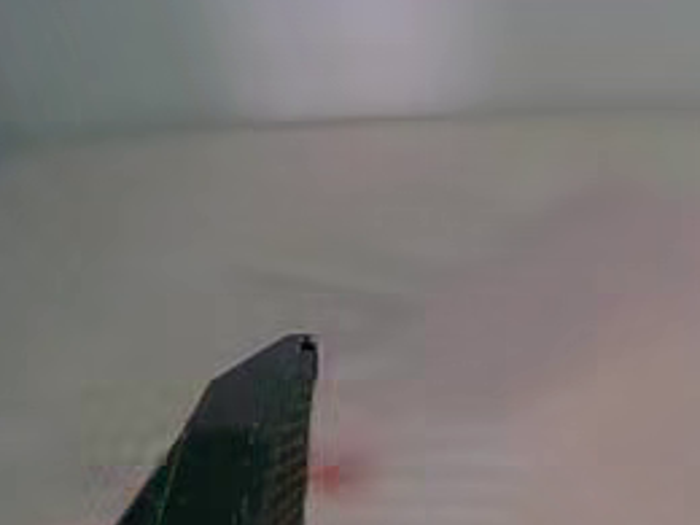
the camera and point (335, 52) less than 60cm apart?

no

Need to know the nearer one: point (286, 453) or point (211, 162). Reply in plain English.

Between point (211, 162) and point (286, 453), the nearer to the camera turns out to be point (286, 453).

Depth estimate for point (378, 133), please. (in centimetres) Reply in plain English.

Along the camera's viewing axis, point (378, 133) is 93.5cm out.

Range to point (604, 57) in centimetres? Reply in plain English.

The estimated depth of point (604, 57) from the camera is 91.4cm.

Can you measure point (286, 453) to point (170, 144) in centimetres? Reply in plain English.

A straight line from point (286, 453) to point (170, 144) would be 88.7cm long.

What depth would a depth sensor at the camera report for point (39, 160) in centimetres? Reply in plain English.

The camera sees point (39, 160) at a depth of 96.7cm.

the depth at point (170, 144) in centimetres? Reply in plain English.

Point (170, 144) is at a depth of 96.1cm.

